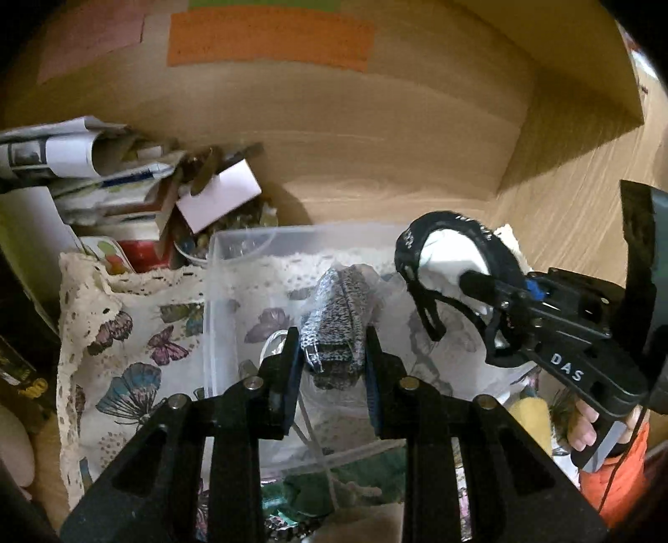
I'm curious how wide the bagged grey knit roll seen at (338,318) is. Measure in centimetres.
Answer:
2.9 centimetres.
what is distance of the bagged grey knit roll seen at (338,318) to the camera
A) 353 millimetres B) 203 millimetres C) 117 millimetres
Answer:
C) 117 millimetres
